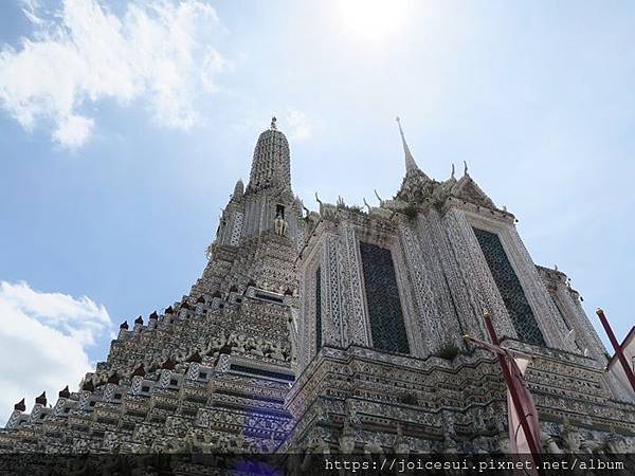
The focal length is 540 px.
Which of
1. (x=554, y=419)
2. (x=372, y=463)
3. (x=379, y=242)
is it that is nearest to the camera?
(x=372, y=463)

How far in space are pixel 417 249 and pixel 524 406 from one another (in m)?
8.03

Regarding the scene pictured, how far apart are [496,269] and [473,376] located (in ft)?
13.2

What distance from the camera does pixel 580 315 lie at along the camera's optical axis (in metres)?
16.8

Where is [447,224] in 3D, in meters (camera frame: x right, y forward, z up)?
(3.53, 14.69, 0.36)

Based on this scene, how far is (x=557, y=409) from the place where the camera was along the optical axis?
10.3 metres

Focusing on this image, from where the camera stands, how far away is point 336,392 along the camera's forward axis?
10.3 m

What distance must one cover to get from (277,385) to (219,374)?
1.85 meters

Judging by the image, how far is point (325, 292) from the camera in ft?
41.8

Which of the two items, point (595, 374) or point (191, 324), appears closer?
point (595, 374)

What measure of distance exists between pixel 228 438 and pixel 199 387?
126 inches

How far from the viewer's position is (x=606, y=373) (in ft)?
42.0

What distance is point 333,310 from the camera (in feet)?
40.0

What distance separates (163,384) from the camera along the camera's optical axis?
57.6 ft

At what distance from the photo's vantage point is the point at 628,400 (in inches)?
526

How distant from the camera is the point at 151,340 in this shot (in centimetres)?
2478

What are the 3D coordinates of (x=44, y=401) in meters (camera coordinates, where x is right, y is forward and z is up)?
(-9.65, 19.11, -5.79)

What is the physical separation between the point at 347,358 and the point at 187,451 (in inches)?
172

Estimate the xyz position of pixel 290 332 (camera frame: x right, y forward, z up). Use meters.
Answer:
(-1.06, 21.12, -3.71)

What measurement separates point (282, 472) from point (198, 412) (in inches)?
231

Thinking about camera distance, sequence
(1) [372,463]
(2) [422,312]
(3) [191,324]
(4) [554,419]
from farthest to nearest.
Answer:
(3) [191,324] → (2) [422,312] → (4) [554,419] → (1) [372,463]

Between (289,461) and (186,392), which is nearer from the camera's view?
(289,461)
